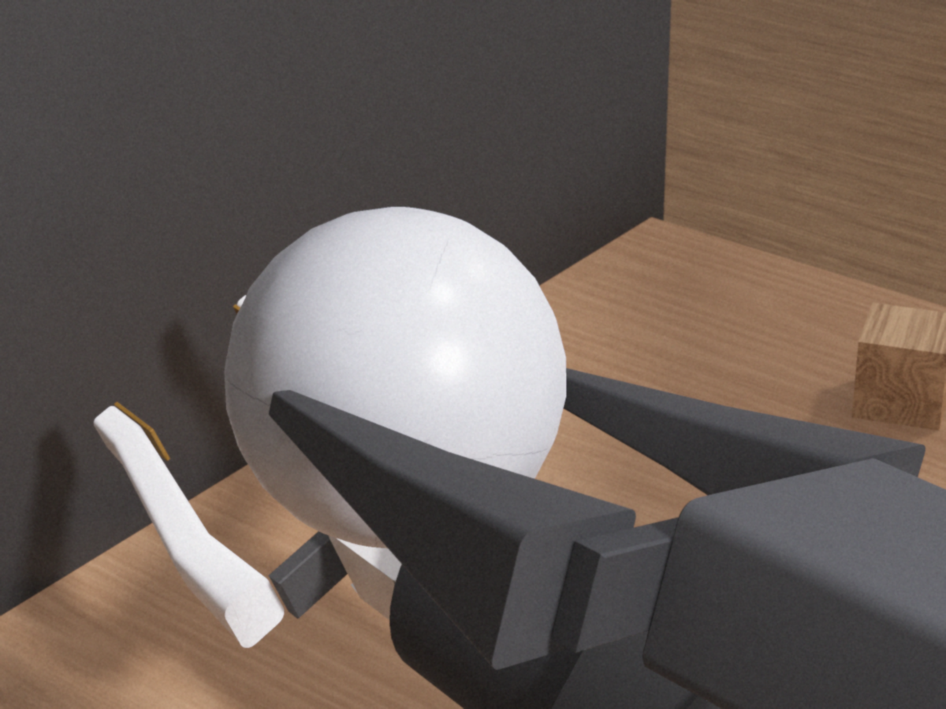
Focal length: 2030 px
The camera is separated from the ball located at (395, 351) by 36.5 cm.
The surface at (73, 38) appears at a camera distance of 70.8 cm.
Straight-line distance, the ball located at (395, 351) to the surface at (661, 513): 46.7 cm.
